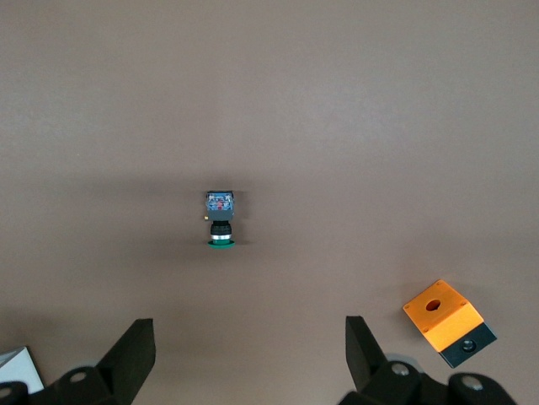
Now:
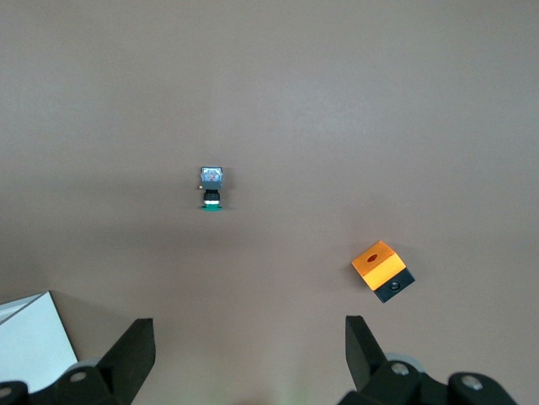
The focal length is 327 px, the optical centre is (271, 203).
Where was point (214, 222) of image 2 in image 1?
[225, 260]
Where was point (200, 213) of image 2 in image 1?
[206, 251]
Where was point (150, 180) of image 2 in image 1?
[143, 210]
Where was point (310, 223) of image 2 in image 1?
[348, 258]
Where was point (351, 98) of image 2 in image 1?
[400, 95]
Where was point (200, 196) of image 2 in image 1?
[206, 228]
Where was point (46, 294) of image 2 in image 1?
[23, 350]
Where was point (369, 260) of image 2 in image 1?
[429, 308]
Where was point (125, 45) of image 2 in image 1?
[107, 41]
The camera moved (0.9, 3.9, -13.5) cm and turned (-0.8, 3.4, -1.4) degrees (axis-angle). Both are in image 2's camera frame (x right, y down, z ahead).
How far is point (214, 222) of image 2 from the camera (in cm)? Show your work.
Match in image 1: (225, 260)
Lens distortion: small
Corrected for the turn = (225, 260) rotated by (0.8, -3.4, 1.4) degrees = (204, 254)
Disparity in y = 254 − 222 = 32 px
Pixels from centre = 254 − 203 = 51 px
Depth = (focal length × move down − pixels from centre × move ahead) ÷ disparity = (327 × 3.9 − 51 × (-13.5)) ÷ 32 = (1275.3 − (-688.5)) ÷ 32 = 1963.8 ÷ 32 = 61.4 cm
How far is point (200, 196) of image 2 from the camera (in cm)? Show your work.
Match in image 1: (206, 228)
Lens distortion: small
Corrected for the turn = (206, 228) rotated by (0.8, -3.4, 1.4) degrees = (185, 222)
Disparity in y = 222 − 196 = 26 px
Pixels from centre = 222 − 203 = 19 px
Depth = (focal length × move down − pixels from centre × move ahead) ÷ disparity = (327 × 3.9 − 19 × (-13.5)) ÷ 26 = (1275.3 − (-256.5)) ÷ 26 = 1531.8 ÷ 26 = 58.9 cm
